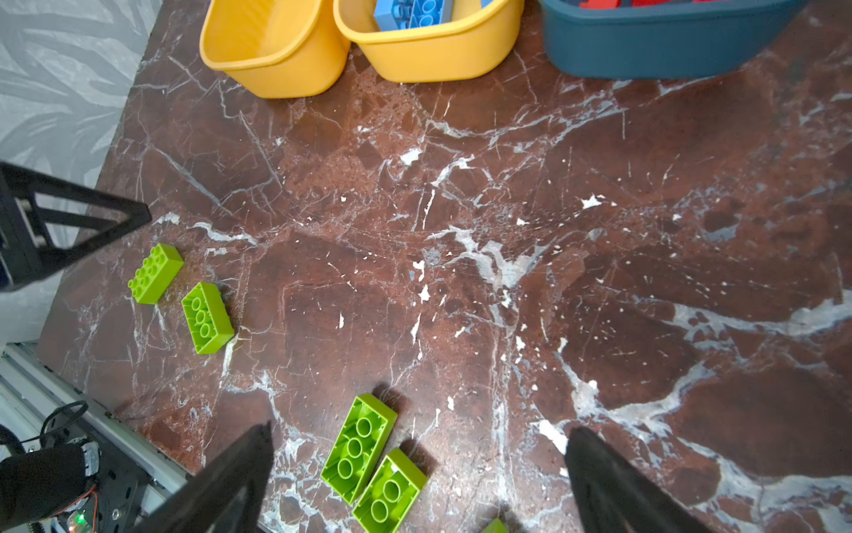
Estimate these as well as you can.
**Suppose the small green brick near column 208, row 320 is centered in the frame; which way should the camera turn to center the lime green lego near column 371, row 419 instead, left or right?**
right

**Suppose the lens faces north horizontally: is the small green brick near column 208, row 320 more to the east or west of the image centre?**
west

